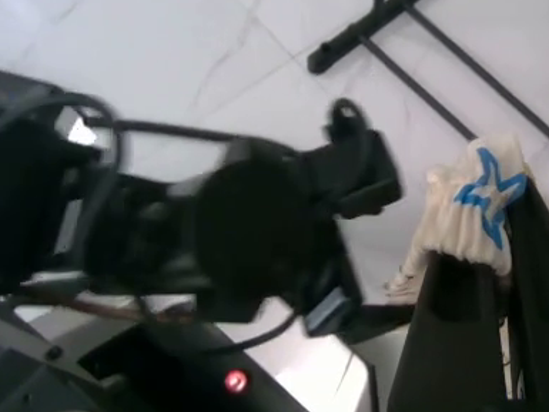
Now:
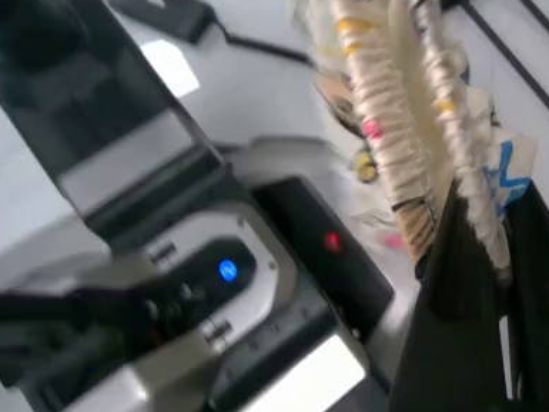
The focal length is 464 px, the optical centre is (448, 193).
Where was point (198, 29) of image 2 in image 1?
[46, 117]
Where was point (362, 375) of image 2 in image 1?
out of view
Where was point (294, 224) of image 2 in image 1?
[186, 366]
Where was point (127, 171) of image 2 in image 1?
out of view
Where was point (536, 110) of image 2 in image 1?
[463, 150]
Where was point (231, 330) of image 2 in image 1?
out of view
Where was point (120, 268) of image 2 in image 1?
out of view
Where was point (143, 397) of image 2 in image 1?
out of view
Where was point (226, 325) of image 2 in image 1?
out of view
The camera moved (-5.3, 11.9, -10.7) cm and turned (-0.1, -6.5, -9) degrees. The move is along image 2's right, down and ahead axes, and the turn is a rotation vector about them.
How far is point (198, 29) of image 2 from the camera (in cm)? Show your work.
In image 1: (46, 117)
Lens distortion: too large to triangulate
Estimated depth ≈ 101.7 cm
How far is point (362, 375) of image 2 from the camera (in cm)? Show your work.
In image 1: out of view, so can't triangulate
Estimated depth ≈ 46.4 cm
